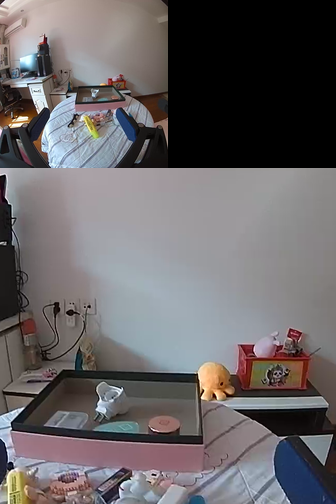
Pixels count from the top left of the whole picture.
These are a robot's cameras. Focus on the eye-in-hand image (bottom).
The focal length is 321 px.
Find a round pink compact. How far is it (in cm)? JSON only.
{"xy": [164, 424], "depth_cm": 43.6}
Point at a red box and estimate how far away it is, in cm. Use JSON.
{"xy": [273, 375], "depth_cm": 136.3}
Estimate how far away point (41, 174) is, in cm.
146.6
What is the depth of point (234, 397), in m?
1.33
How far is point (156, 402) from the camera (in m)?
0.62
